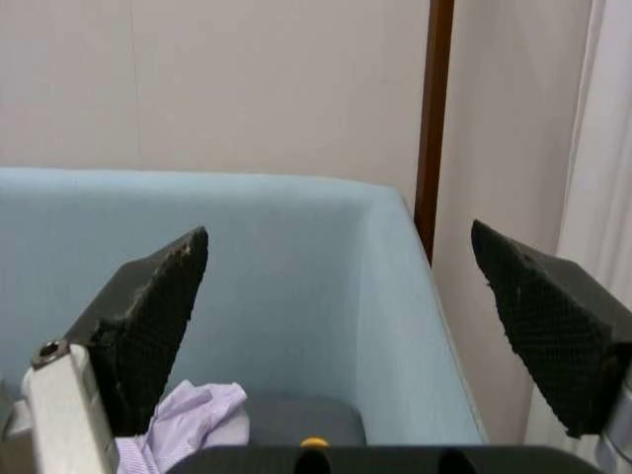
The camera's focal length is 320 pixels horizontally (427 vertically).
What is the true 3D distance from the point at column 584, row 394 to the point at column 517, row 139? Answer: 54.2 centimeters
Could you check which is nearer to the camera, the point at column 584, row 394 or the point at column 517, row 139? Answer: the point at column 584, row 394
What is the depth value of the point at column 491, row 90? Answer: 50.9 centimeters
